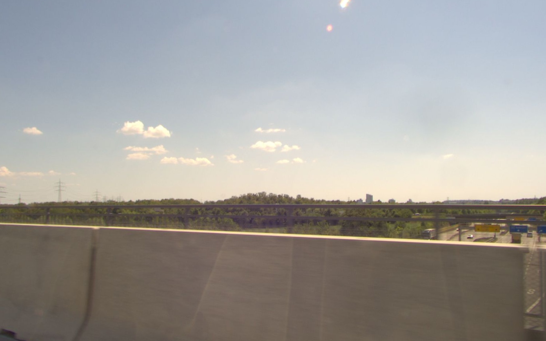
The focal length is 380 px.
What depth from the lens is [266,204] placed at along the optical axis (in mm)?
6122

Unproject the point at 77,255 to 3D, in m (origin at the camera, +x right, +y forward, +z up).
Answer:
(-1.95, 3.73, -0.82)

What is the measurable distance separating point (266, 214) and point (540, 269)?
3.60 m

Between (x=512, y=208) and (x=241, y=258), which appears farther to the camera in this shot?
(x=241, y=258)

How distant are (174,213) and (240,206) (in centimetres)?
147

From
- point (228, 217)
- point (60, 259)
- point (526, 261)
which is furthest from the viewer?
point (228, 217)

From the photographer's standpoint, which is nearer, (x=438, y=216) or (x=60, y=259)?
(x=60, y=259)

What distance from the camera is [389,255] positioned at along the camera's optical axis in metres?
5.22

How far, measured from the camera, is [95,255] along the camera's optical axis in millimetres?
3614

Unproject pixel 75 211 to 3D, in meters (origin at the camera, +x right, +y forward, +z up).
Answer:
(-4.42, 8.46, -0.90)

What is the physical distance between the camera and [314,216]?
18.9ft

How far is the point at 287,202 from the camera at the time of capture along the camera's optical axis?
19.8 feet

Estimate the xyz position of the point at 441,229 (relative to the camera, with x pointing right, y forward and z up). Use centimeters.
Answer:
(212, 487, -72)

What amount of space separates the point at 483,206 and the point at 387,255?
1298 mm

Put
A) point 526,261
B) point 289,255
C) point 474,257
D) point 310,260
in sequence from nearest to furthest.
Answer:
point 526,261
point 474,257
point 310,260
point 289,255

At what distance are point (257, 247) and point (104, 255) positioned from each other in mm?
3076

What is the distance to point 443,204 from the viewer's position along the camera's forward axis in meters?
4.88

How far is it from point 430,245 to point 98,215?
6651 millimetres

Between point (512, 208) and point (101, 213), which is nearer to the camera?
point (512, 208)

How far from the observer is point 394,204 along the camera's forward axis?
5202mm

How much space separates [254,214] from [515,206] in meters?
3.58

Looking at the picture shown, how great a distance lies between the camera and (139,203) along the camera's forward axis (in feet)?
24.6

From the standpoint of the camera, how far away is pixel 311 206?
5772mm
